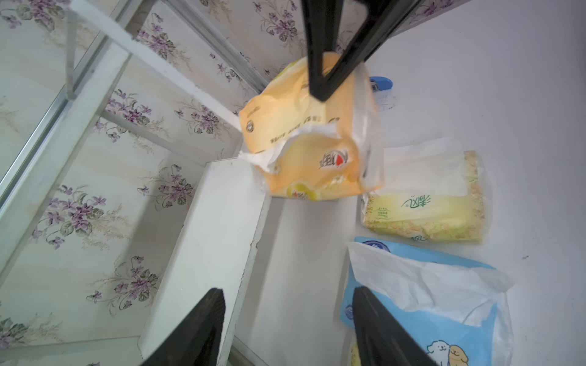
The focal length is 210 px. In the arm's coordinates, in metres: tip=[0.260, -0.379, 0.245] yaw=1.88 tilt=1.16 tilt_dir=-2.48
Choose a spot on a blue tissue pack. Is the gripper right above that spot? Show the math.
Blue tissue pack: at (425, 301)
Going straight down, the gripper lands at: (394, 309)
Error right in the image ≈ 0.030 m
Error up in the image ≈ 0.005 m
Image right, in the arm's axes = (cos(yaw), sin(yaw)) = (cos(1.88), sin(1.88)) = (-0.304, 0.953)
Image up, in the arm's axes = (-sin(yaw), cos(yaw)) = (-0.953, -0.304)
Move = error right × image right + error up × image up = 0.030 × (-0.304, 0.953) + 0.005 × (-0.953, -0.304) = (-0.014, 0.027) m
Target = tip + move = (0.260, -0.379) + (-0.014, 0.027) = (0.246, -0.352) m
Distance to move = √((-0.014)² + 0.027²) = 0.030 m
Lined up (within 0.02 m)? 0.030 ≥ 0.02, so no
